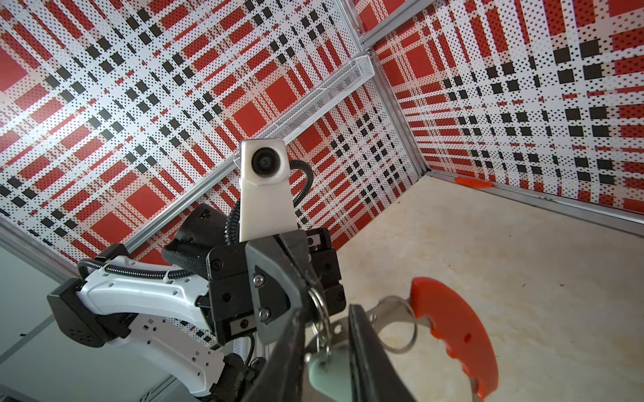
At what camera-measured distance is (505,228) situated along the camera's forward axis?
1.604ft

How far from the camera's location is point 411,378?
1.286ft

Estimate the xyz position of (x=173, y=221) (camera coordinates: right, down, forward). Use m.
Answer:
(-0.453, 0.068, 0.667)

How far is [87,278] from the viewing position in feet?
1.094

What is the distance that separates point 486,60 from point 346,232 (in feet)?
1.999

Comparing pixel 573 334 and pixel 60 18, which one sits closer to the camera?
pixel 573 334

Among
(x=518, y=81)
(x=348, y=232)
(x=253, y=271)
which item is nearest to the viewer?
(x=253, y=271)

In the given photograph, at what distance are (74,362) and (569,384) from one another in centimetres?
122.4

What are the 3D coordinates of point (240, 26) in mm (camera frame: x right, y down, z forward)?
(-227, -426, 600)

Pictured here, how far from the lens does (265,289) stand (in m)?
0.153

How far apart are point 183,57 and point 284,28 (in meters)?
0.277

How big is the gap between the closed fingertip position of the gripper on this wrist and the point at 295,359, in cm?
2.7

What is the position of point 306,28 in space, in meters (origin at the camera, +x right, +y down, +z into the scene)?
(-0.057, -0.454, 0.647)

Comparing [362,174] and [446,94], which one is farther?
[362,174]

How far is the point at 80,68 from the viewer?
0.530 m

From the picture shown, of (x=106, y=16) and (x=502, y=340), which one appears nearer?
(x=502, y=340)

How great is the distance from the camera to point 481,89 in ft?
1.615

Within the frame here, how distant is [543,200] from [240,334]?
25.07 inches

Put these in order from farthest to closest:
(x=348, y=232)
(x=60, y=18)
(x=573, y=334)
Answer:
(x=348, y=232) → (x=60, y=18) → (x=573, y=334)

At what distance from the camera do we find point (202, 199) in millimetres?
680

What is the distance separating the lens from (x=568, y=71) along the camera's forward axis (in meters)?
0.356

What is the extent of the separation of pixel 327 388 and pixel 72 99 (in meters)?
0.811

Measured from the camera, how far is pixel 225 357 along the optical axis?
472 millimetres

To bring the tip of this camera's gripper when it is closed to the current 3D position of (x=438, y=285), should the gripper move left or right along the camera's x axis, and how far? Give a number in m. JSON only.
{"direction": "right", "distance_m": 0.066}

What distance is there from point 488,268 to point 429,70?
0.454m

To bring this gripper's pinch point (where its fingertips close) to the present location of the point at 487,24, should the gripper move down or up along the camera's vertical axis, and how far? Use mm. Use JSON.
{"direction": "up", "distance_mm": 339}

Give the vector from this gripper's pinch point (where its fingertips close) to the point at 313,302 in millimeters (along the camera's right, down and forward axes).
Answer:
(-5, -4, 11)
